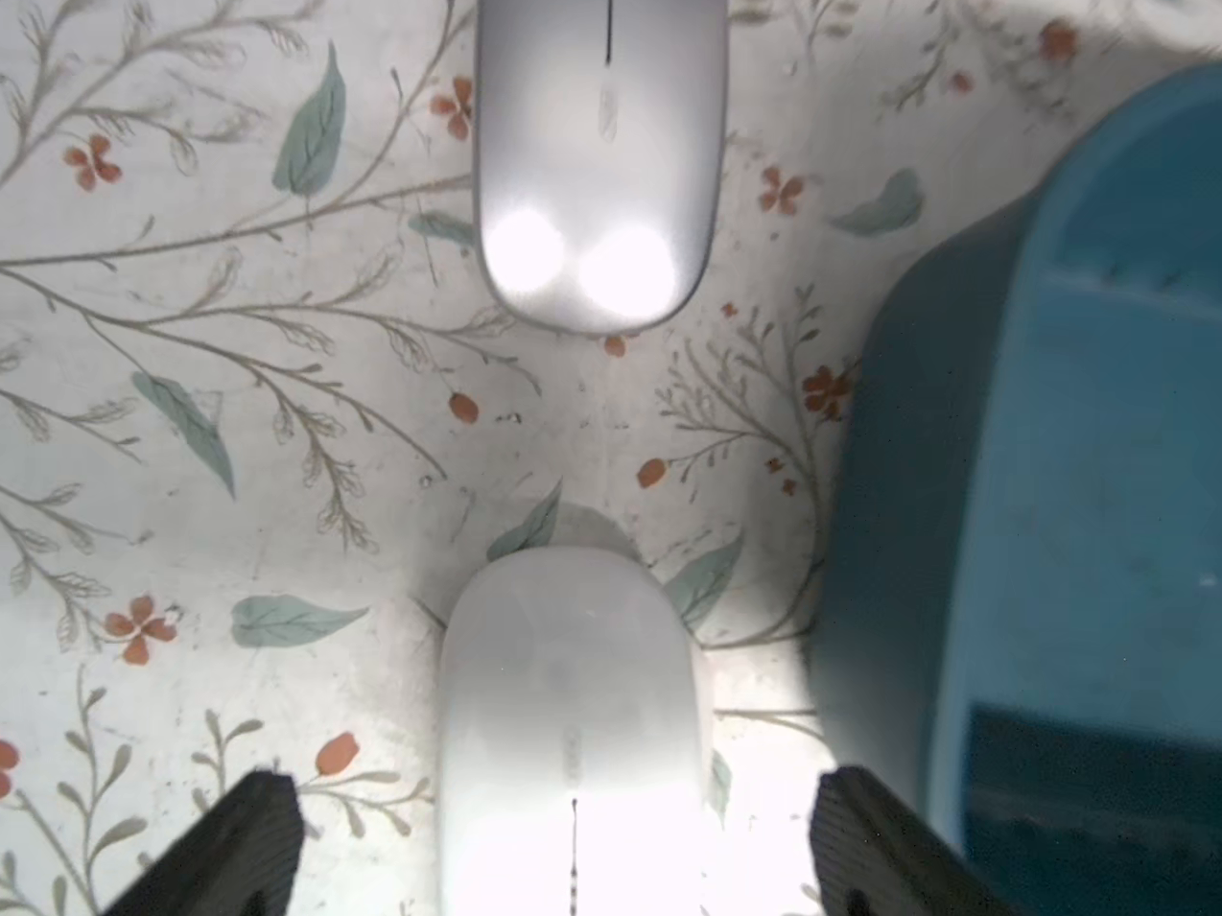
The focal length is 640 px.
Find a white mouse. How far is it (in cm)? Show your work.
Pixel: (570, 669)
Edges: (439, 779), (705, 779)
Apparent span = 705 - 439 = 266 px
Actual span ~ 5.6 cm
Depth = focal length * actual span / apparent span = 640 * 5.6 / 266 = 13.5 cm
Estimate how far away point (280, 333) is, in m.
0.156
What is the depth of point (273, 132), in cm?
15.6
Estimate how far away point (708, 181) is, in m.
0.146
